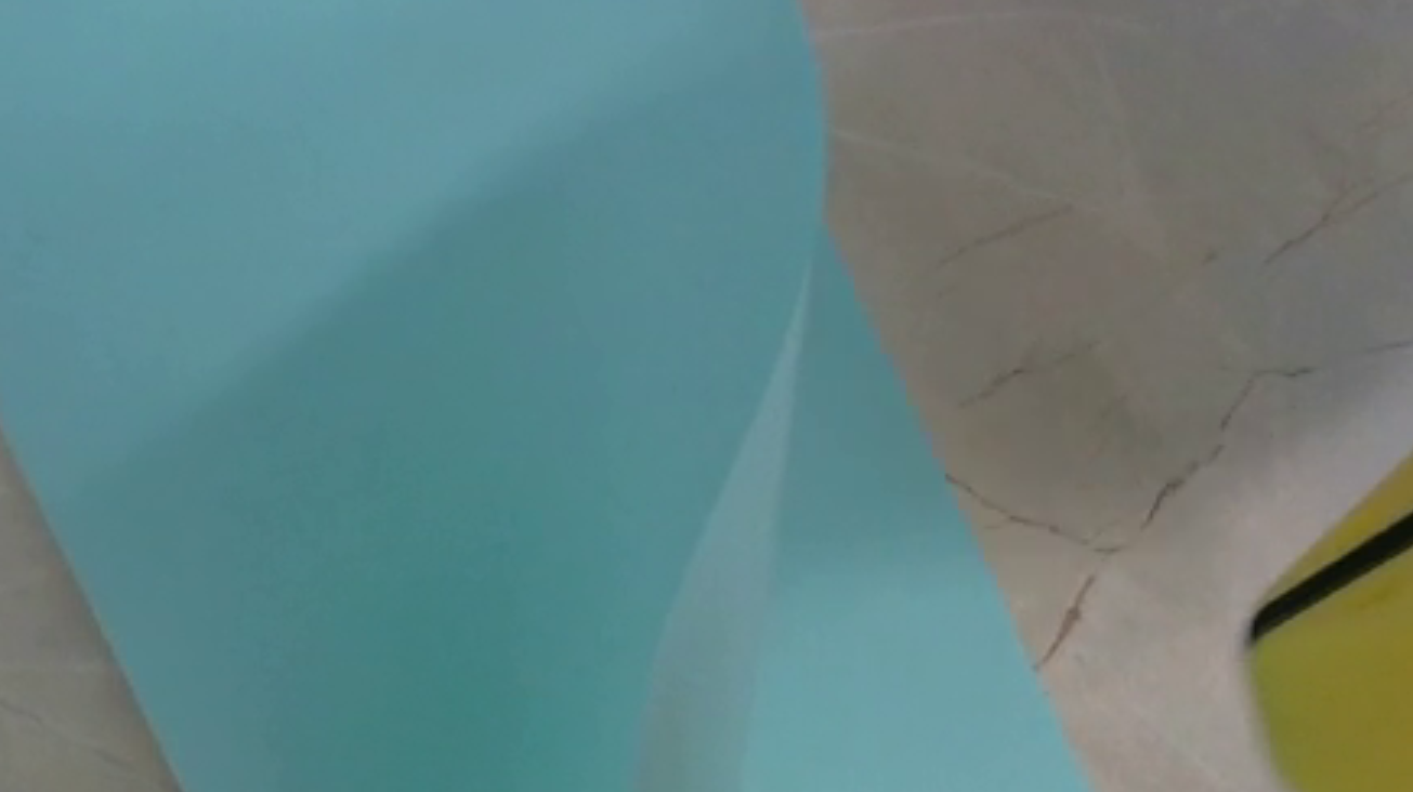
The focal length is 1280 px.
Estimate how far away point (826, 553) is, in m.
0.153
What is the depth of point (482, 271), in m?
0.143
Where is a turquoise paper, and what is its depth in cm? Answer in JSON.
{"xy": [326, 105], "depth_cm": 13.9}
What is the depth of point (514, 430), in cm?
14.3
